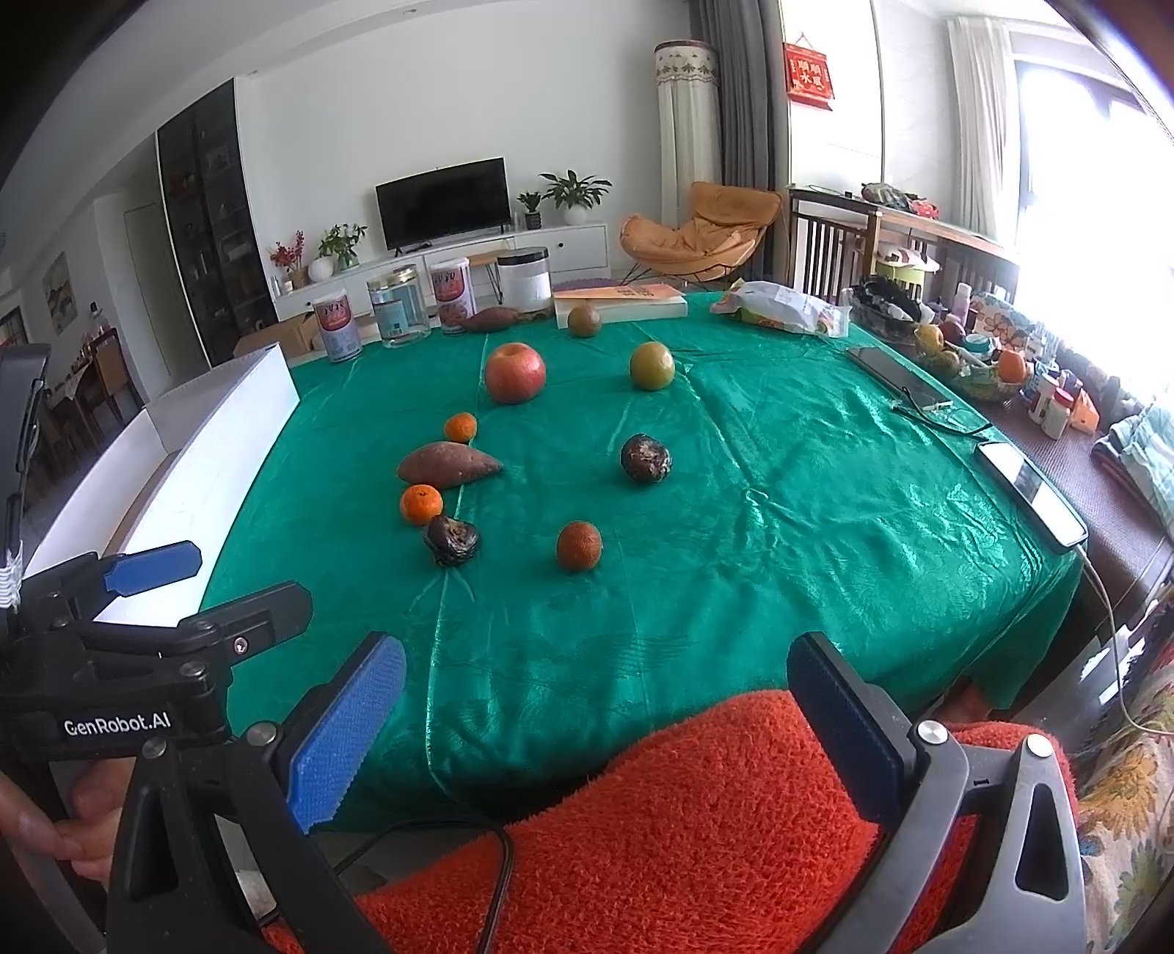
Which of the black television or the small fruit at column 580, row 544 would a compact lightbox more easily hold for photographing? The small fruit.
In a smallest-to-largest lineup, would putting the black television before the small fruit at column 580, row 544 be a mistake? Yes.
If the brown fruit at column 585, row 323 and the sweet potato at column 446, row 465 swapped places, would the brown fruit at column 585, row 323 end up farther from the camera than it is now? No.
